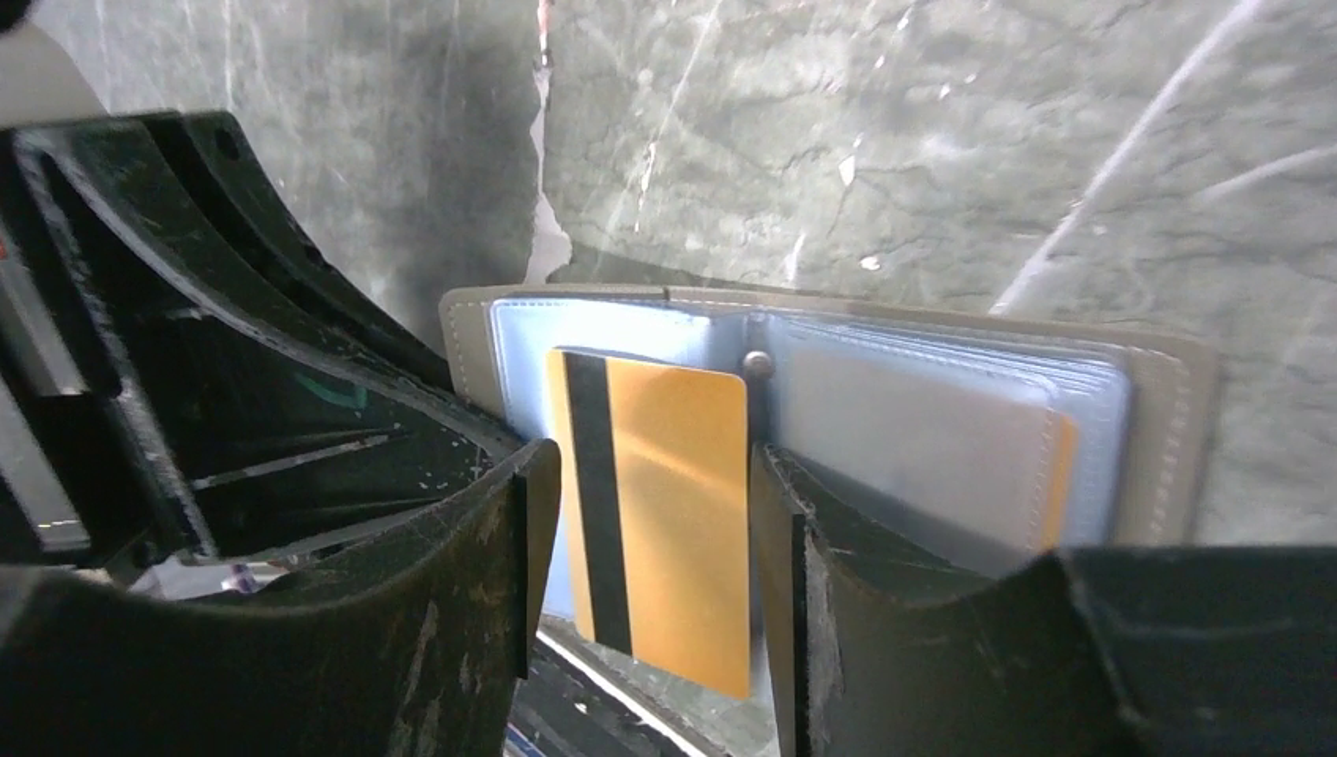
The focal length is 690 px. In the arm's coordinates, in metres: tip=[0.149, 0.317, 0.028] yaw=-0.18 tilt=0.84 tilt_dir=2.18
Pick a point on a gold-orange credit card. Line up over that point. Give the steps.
Gold-orange credit card: at (651, 417)
Spot straight below the gripper: (676, 449)
Gap right in the image ~ -0.006 m
Gap up in the image ~ 0.007 m
Image right, in the arm's axes = (cos(yaw), sin(yaw)) = (cos(-0.18), sin(-0.18)) = (0.984, -0.179)
Image up, in the arm's axes = (-sin(yaw), cos(yaw)) = (0.179, 0.984)
Move = gap right * image right + gap up * image up = -0.006 * (0.984, -0.179) + 0.007 * (0.179, 0.984) = (-0.005, 0.008) m
New position = tip + move = (0.149, 0.317) + (-0.005, 0.008) = (0.144, 0.325) m
Distance to move = sqrt((-0.005)**2 + 0.008**2) = 0.009 m
Lined up before moving (within 0.02 m)? 0.009 < 0.02, so yes
